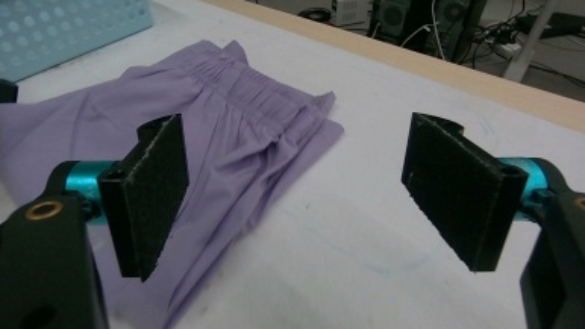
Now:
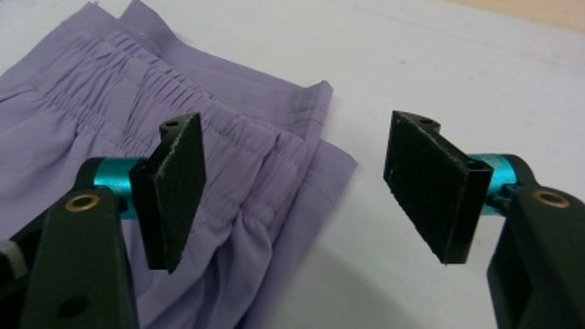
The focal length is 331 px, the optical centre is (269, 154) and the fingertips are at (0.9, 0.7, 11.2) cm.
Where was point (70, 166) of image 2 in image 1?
[196, 105]
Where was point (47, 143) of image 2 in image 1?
[187, 92]
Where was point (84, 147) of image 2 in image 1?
[205, 97]
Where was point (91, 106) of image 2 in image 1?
[212, 79]
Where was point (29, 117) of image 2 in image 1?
[179, 79]
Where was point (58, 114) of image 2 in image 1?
[194, 80]
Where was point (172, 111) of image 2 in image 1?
[256, 85]
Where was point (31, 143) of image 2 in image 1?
[179, 90]
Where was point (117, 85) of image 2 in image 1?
[228, 71]
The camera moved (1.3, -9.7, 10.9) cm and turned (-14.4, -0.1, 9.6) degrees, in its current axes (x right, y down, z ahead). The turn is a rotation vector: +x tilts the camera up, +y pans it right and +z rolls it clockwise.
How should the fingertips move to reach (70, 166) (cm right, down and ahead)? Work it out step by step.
In image 1: (196, 105)
Lens distortion: small
Without the rotation = (196, 105) rotated by (14.4, 0.1, -9.6) degrees = (177, 29)
Parallax in y = 29 − 166 = -137 px
Pixels from centre = 29 − 154 = -125 px
Depth = (focal length × move down − pixels from centre × move ahead) / parallax = (331 × (-9.7) − (-125) × 10.9) / (-137) = (-3210.7 − (-1362.5)) / (-137) = -1848.2 / (-137) = 13.5 cm
Right of the camera = (x − centre x) × depth / focal length = (70 − 269) × 13.5 / 331 = -8.1 cm
Down from the camera = (y − centre y) × depth / focal length = (166 − 154) × 13.5 / 331 = 0.5 cm
Offset = (right, down, depth) − fingertips = (-8.1, 0.5, 13.5) − (0.9, 0.7, 11.2) = (-9.0, -0.2, 2.3) cm
Between the fingers? no
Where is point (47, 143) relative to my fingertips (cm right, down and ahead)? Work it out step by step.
In image 1: (187, 92)
Lens distortion: small
Without the rotation = (187, 92) rotated by (14.4, 0.1, -9.6) degrees = (164, 16)
Parallax in y = 16 − 143 = -127 px
Pixels from centre = 16 − 154 = -138 px
Depth = (focal length × move down − pixels from centre × move ahead) / parallax = (331 × (-9.7) − (-138) × 10.9) / (-127) = (-3210.7 − (-1504.2)) / (-127) = -1706.5 / (-127) = 13.4 cm
Right of the camera = (x − centre x) × depth / focal length = (47 − 269) × 13.4 / 331 = -9.0 cm
Down from the camera = (y − centre y) × depth / focal length = (143 − 154) × 13.4 / 331 = -0.4 cm
Offset = (right, down, depth) − fingertips = (-9.0, -0.4, 13.4) − (0.9, 0.7, 11.2) = (-9.9, -1.1, 2.2) cm
Between the fingers? no
